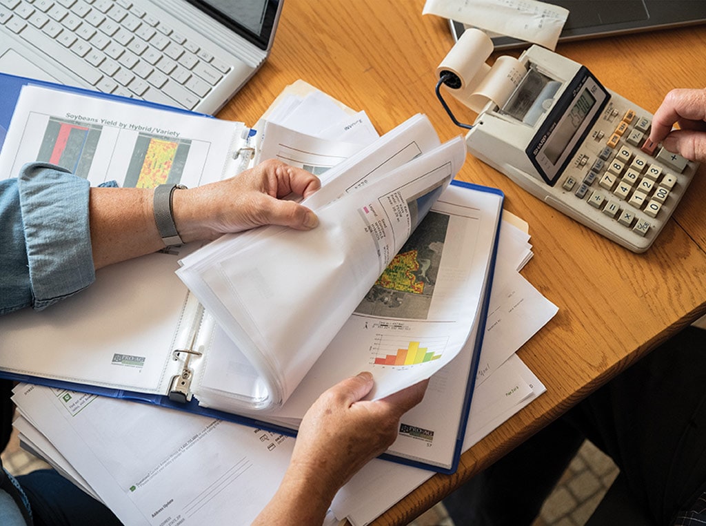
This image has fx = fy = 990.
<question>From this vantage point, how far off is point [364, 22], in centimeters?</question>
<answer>111.2</answer>
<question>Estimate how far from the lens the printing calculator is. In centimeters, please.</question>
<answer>101.5</answer>
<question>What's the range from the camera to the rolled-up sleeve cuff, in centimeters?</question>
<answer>93.0</answer>
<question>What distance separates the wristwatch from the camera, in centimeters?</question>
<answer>95.6</answer>
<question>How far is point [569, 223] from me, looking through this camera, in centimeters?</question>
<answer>102.1</answer>
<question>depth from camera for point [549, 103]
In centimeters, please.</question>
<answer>101.9</answer>
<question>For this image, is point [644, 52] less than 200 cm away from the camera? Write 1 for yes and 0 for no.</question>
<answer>1</answer>
